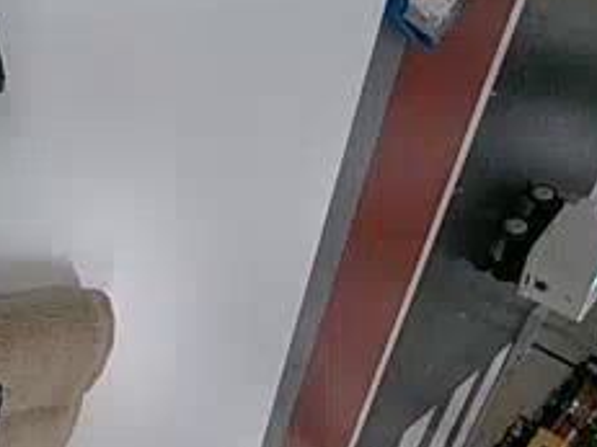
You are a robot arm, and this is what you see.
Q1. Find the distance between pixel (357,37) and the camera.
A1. 40.6 cm.

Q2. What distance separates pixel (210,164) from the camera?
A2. 34.2 cm.

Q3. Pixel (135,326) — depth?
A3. 35.0 cm.

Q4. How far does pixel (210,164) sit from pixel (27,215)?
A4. 11.9 cm.

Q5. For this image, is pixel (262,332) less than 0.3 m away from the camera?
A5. No.

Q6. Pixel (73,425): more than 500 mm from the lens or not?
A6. No.

